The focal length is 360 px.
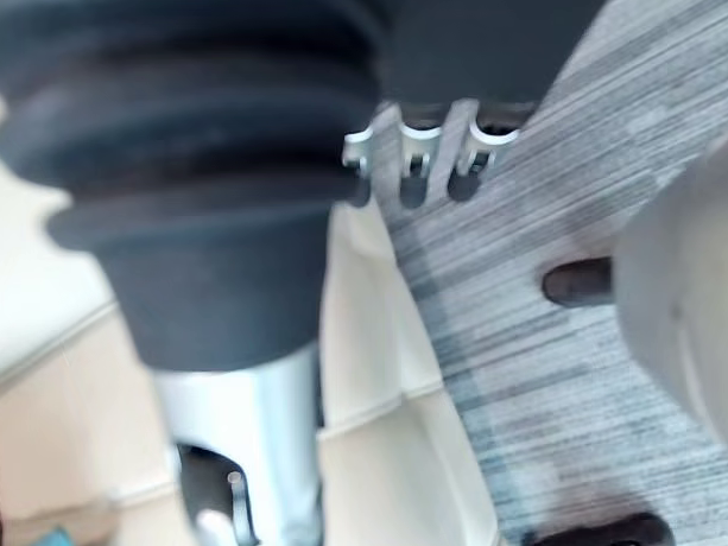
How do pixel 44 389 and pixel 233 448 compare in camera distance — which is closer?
pixel 233 448

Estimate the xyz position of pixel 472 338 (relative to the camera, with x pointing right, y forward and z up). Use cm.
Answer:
(18.2, 60.5, -11.1)

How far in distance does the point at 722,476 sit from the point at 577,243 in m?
0.357

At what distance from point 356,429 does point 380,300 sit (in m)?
0.186

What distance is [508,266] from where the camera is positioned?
0.595 meters

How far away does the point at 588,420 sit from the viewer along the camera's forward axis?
52.6cm

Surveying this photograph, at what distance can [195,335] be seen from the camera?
58 millimetres

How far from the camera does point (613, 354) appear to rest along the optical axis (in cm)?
52.4

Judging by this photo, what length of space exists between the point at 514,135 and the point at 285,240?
3.99 inches

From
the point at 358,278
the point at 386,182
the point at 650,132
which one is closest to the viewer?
the point at 358,278

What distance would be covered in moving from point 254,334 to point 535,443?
0.617 metres

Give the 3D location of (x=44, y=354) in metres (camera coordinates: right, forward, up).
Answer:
(-0.380, 0.409, -0.097)

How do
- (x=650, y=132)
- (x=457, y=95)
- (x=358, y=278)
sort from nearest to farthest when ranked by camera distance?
(x=457, y=95) < (x=358, y=278) < (x=650, y=132)

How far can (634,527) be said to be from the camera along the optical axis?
48.7cm

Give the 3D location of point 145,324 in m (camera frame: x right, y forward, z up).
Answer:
(-0.037, 0.059, -0.009)

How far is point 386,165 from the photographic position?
719mm

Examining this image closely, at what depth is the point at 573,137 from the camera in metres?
0.579

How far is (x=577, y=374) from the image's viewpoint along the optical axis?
53.9 cm

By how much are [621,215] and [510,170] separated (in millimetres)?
176

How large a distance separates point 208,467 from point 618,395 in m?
0.616

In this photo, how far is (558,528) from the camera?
1.711 ft

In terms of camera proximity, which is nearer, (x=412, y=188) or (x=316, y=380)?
(x=316, y=380)

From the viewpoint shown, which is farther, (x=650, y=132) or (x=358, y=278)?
(x=650, y=132)
